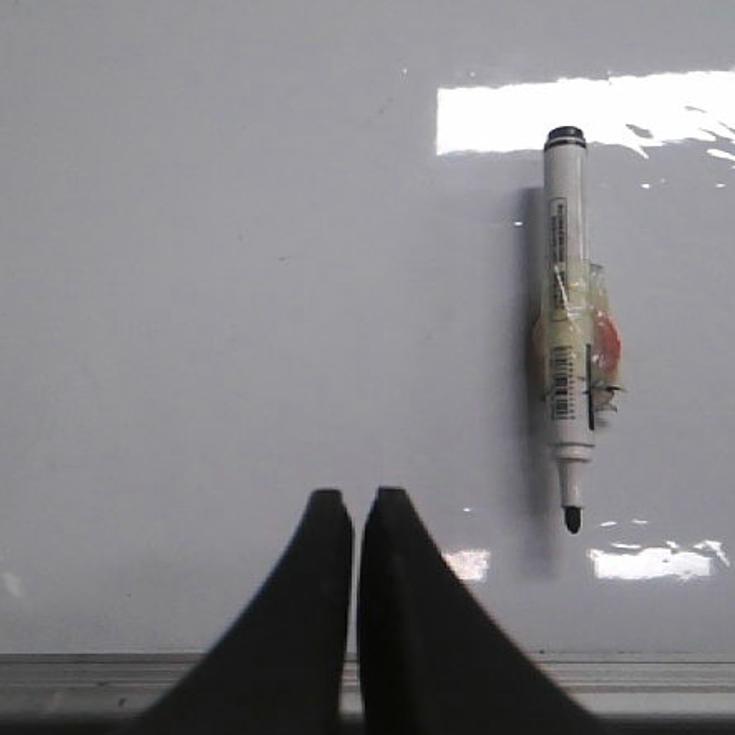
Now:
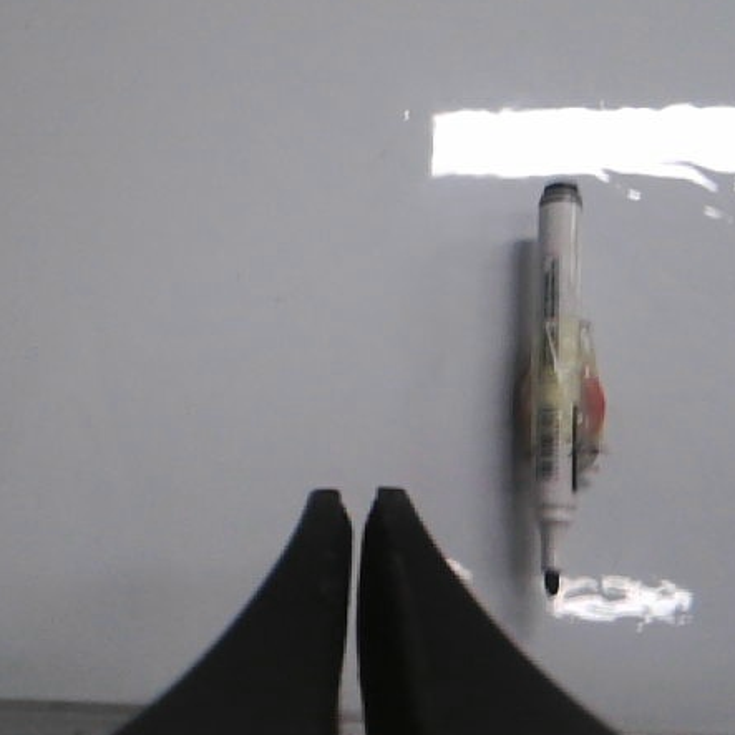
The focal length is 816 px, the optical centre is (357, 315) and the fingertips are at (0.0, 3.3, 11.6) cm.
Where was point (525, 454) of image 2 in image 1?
[539, 396]
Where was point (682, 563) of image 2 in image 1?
[708, 493]
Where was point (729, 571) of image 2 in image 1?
out of view
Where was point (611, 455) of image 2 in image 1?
[628, 393]
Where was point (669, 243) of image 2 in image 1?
[680, 188]
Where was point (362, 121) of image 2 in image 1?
[361, 86]
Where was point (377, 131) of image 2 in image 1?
[377, 99]
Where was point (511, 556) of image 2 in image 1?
[530, 496]
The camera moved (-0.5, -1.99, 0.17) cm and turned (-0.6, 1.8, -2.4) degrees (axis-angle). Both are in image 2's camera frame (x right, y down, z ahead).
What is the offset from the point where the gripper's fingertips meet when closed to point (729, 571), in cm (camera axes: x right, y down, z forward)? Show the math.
In image 1: out of view, so can't triangulate
Estimated depth: about 28.5 cm
Right of the camera: about 12.8 cm
Down from the camera: about 8.8 cm
Offset = (right, down, depth) - fingertips = (12.8, 8.8, 28.5) - (0.0, 3.3, 11.6) = (12.8, 5.5, 16.9) cm
Between the fingers? no
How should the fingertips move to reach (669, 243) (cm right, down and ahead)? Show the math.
In image 1: (680, 188)
Lens distortion: small
Without the rotation = (680, 188) rotated by (0.6, -1.8, 2.4) degrees = (656, 194)
Shift in y = 194 - 243 = -49 px
Pixels from centre = 194 - 315 = -121 px
Depth = (focal length * move down - pixels from centre * move ahead) / shift = (816 * (-1.99) - (-121) * 0.17) / (-49) = (-1623.84 - (-20.57)) / (-49) = -1603.27 / (-49) = 32.7 cm
Right of the camera = (x - centre x) * depth / focal length = (669 - 357) * 32.7 / 816 = 12.5 cm
Down from the camera = (y - centre y) * depth / focal length = (243 - 315) * 32.7 / 816 = -2.9 cm
Offset = (right, down, depth) - fingertips = (12.5, -2.9, 32.7) - (0.0, 3.3, 11.6) = (12.5, -6.2, 21.1) cm
Between the fingers? no
